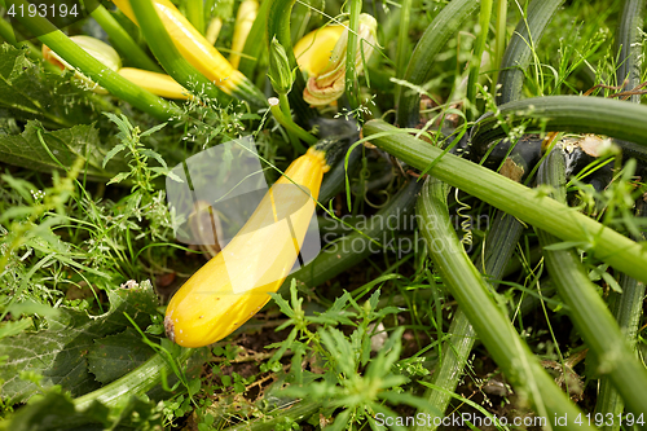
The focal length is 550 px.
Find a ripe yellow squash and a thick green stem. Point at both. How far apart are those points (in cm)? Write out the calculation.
Ripe yellow squash: pixel (250, 260), depth ≈ 45.0 cm
Thick green stem: pixel (488, 312), depth ≈ 36.9 cm
Difference in the image plane ≈ 17.2 cm
Depth difference = 45.0 - 36.9 = 8.1 cm
Distance = √(difference in the image plane² + depth difference²) = √(17.2² + 8.1²) = 19.0 cm
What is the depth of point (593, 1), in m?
0.646
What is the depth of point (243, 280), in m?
0.443
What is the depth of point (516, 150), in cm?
46.4
